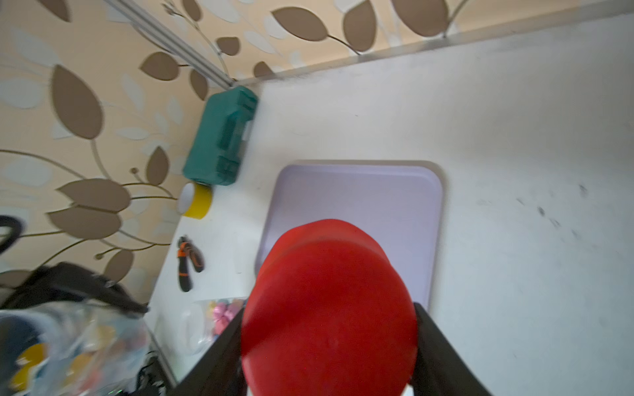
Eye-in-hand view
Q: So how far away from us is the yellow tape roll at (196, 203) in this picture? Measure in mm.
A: around 573 mm
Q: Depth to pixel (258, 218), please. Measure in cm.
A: around 48.0 cm
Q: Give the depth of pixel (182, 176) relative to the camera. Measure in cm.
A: around 71.9 cm
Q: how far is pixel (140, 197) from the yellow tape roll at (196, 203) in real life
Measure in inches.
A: around 8.6 in
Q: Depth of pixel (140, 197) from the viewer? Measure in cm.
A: around 64.5 cm
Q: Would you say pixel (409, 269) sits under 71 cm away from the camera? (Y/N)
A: Y
